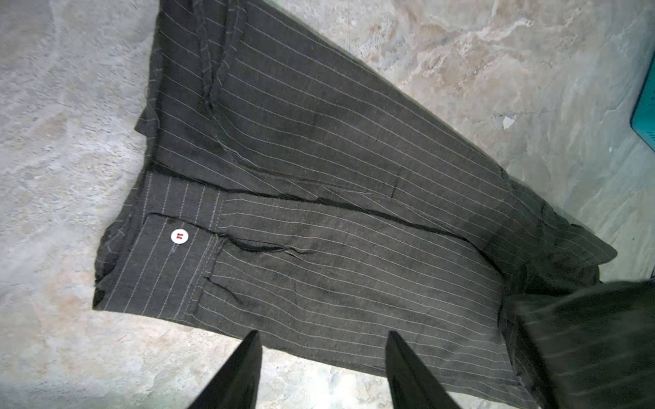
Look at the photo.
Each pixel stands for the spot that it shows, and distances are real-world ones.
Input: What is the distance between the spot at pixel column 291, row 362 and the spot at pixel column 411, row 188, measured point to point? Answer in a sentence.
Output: Measured in 3D, the distance from the spot at pixel column 291, row 362 to the spot at pixel column 411, row 188 is 22.0cm.
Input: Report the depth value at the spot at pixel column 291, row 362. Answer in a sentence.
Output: The camera is separated from the spot at pixel column 291, row 362 by 24.6cm.
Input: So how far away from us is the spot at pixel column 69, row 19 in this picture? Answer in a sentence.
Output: The spot at pixel column 69, row 19 is at a depth of 15.1cm.
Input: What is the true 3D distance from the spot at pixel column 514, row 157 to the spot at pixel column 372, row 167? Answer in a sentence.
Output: The distance of the spot at pixel column 514, row 157 from the spot at pixel column 372, row 167 is about 21.9cm.
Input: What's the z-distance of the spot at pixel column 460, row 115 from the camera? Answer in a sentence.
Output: The scene depth at the spot at pixel column 460, row 115 is 26.8cm.
